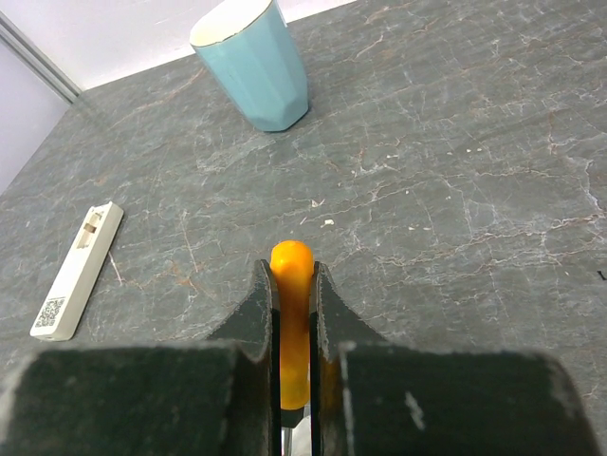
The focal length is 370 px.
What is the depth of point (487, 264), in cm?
22.4
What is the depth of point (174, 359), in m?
0.034
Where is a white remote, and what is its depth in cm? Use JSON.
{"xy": [58, 318], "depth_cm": 32.9}
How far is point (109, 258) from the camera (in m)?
0.383
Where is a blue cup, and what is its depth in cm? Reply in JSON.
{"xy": [243, 42], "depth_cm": 29.3}
